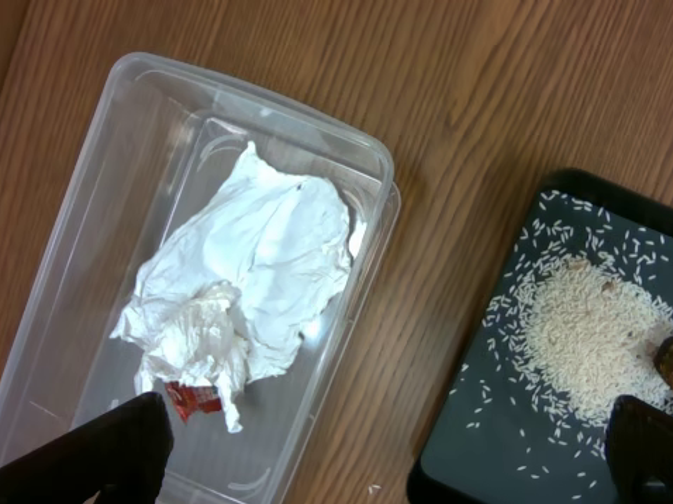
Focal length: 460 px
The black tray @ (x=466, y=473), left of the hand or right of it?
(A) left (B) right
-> (B) right
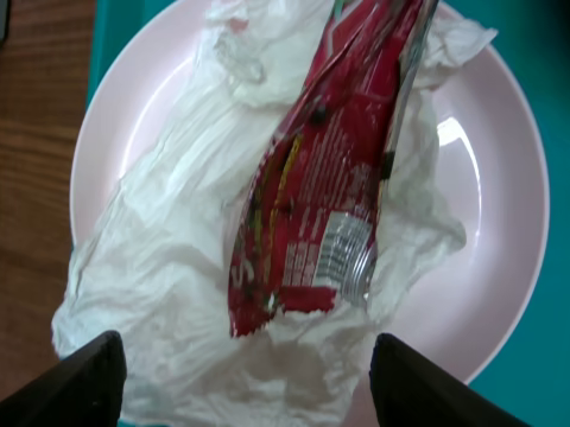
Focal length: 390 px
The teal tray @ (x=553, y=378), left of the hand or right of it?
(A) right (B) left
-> (A) right
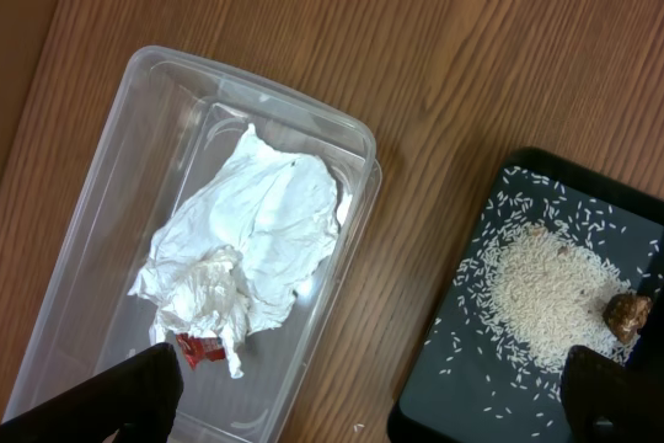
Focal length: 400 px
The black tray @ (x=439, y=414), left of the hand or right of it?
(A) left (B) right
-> (B) right
